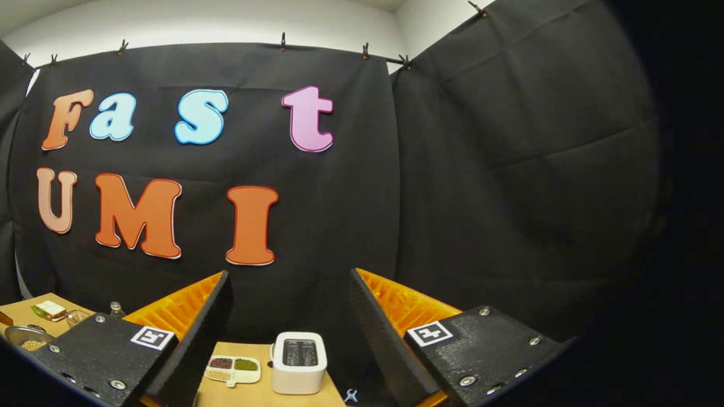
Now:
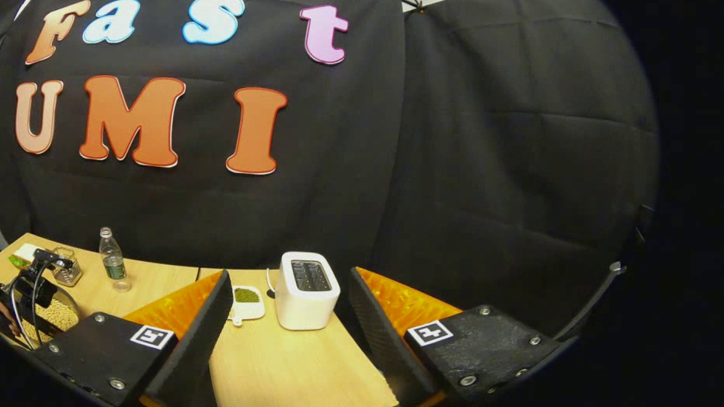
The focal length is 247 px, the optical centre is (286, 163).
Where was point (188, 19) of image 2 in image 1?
[178, 117]
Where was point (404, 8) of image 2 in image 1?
[390, 69]
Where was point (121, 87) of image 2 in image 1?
[126, 186]
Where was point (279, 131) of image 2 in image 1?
[273, 225]
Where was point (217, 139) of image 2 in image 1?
[215, 234]
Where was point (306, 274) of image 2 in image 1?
[298, 351]
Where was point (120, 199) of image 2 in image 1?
[133, 282]
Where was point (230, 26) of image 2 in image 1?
[216, 124]
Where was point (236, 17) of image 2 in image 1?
[221, 113]
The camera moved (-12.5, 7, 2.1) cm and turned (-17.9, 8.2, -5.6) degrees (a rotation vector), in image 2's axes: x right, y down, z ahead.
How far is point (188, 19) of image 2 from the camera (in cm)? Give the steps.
Match in image 1: (178, 117)
Lens distortion: too large to triangulate
Estimated depth ≈ 56.1 cm
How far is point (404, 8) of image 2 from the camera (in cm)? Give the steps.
Match in image 1: (390, 69)
Lens distortion: too large to triangulate
Estimated depth ≈ 75.2 cm
